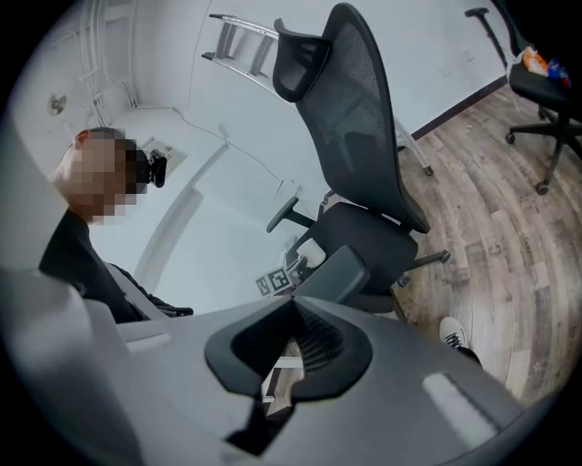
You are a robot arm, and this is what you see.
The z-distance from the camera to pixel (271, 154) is 135.4 centimeters.
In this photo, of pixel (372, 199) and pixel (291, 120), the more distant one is pixel (291, 120).
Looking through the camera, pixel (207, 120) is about 111.0 centimeters away.
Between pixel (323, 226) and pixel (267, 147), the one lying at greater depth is pixel (267, 147).
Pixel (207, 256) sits 104.9 centimeters from the camera.
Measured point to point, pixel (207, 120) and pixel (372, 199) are 173.9 centimeters apart.
